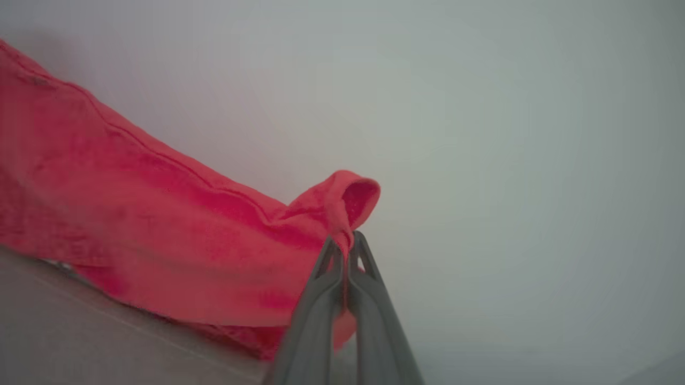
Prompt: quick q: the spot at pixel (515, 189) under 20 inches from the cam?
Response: yep

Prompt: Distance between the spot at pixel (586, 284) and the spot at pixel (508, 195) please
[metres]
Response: Somewhere around 0.113 metres.

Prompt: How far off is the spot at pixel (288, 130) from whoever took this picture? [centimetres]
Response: About 19.0 centimetres.

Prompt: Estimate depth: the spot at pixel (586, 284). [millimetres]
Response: Roughly 209 millimetres.

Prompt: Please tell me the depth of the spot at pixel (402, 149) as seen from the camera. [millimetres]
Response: Roughly 181 millimetres from the viewpoint.

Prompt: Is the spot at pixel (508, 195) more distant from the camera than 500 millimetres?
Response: nope

